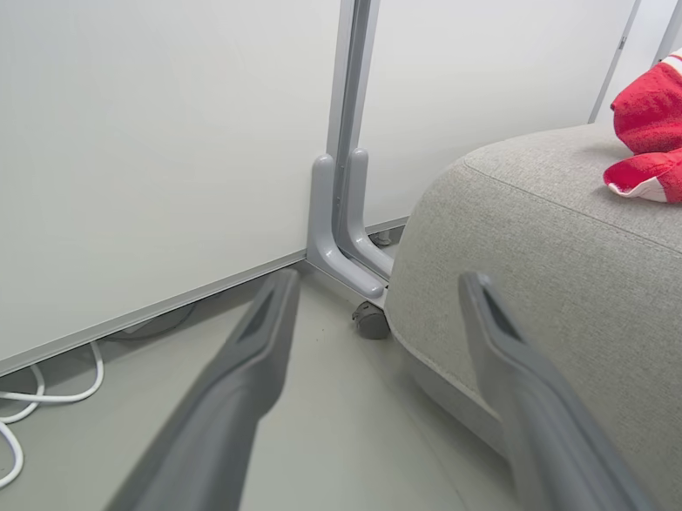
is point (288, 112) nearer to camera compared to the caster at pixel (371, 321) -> Yes
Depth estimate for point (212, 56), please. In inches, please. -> 19.1 inches
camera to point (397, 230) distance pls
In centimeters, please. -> 94.2 centimeters
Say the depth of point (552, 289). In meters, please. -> 0.341 meters
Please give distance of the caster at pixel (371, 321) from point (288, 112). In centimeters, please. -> 33.4 centimeters
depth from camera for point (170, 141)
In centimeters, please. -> 49.9 centimeters
